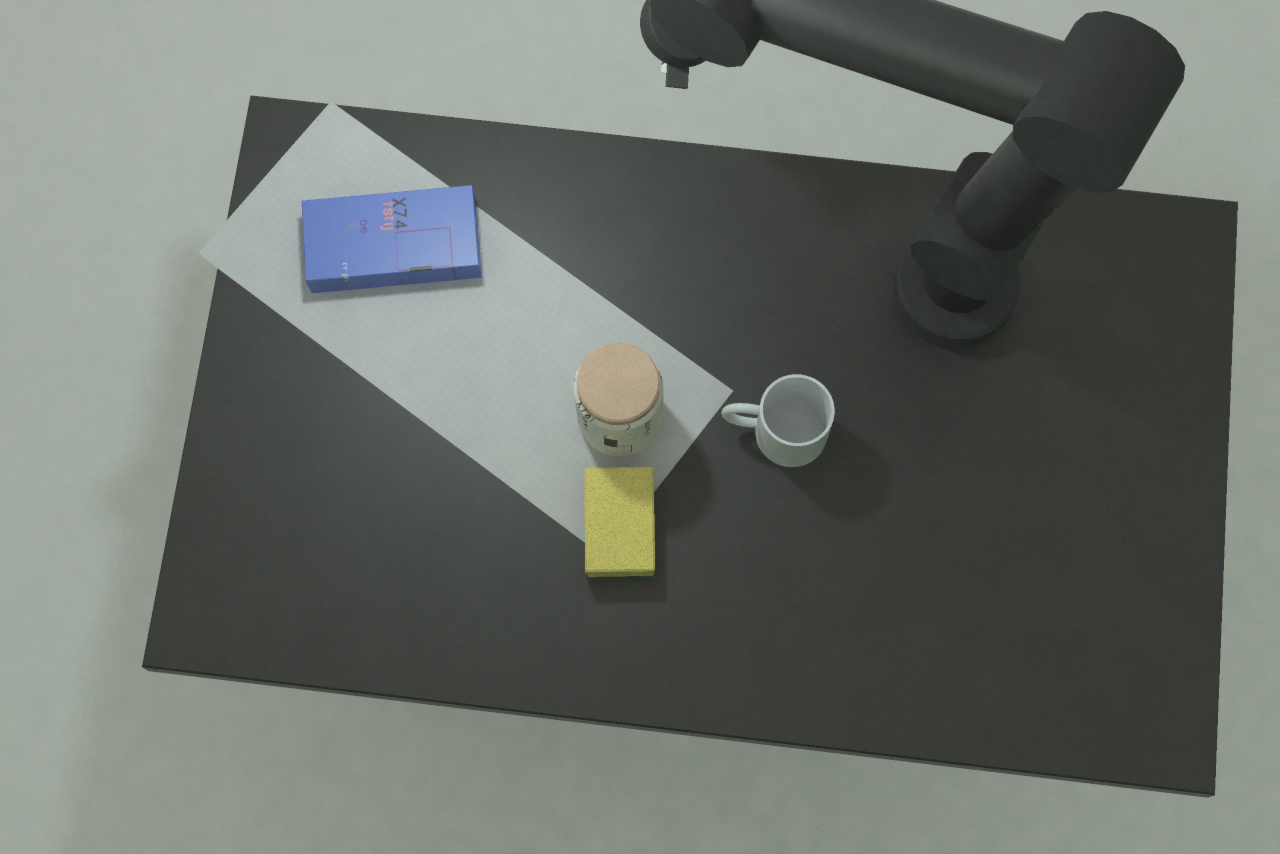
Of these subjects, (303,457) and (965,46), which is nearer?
(965,46)

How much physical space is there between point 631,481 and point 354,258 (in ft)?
1.220

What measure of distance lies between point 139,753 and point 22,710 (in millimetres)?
167

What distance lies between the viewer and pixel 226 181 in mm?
2767

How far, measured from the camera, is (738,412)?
76.57 inches

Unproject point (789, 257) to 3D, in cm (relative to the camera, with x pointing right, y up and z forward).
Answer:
(15.8, 17.9, 206.0)

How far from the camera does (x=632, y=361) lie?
190.2cm

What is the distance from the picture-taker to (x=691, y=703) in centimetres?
193.2

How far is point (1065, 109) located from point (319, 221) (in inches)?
33.28

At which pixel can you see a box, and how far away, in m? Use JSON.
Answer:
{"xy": [391, 239], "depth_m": 2.027}

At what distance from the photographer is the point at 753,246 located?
2064 mm

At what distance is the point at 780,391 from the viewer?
77.80 inches

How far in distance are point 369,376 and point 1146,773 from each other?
87.6cm

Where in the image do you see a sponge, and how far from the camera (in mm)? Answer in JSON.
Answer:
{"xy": [619, 522], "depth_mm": 1949}

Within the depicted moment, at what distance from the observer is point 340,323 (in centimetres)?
204.3

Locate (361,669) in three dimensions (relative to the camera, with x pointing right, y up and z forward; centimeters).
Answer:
(-27.7, -24.1, 194.4)

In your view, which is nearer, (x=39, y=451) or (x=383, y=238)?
(x=383, y=238)

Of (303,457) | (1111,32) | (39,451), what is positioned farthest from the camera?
(39,451)

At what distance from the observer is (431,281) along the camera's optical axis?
80.76 inches
